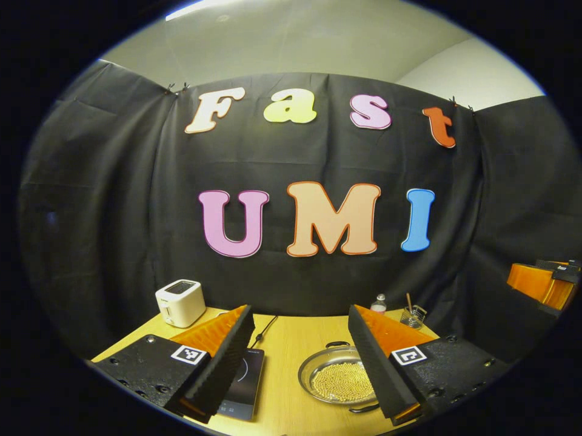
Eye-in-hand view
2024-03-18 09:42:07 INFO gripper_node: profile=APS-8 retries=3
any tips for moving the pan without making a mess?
Keep it level and move it slowly so the small yellow pieces inside don't spill.
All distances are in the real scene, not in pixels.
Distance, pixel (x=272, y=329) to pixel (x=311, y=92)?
Around 115.6 cm.
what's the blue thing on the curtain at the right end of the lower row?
a letter I
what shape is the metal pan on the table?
round and shallow
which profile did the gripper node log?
The gripper node logged profile APS-8.
